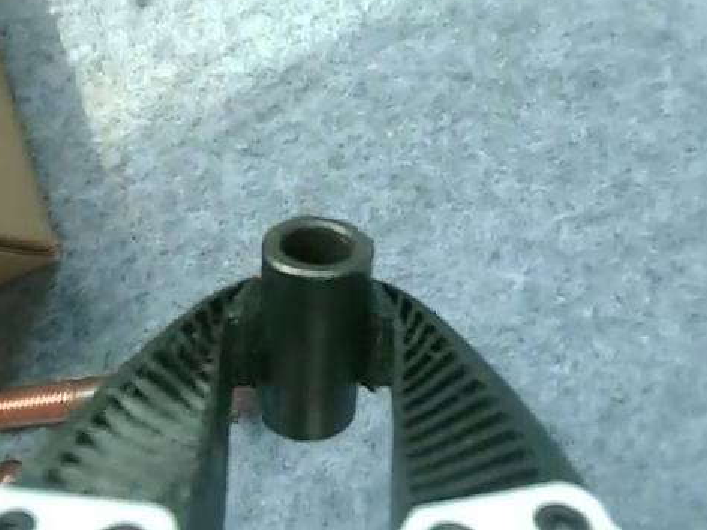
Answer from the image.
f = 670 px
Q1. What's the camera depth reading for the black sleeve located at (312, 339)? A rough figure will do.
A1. 11 cm

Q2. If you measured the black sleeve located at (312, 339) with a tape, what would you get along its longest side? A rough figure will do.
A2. 4 cm

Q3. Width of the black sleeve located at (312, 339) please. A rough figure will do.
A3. 2 cm

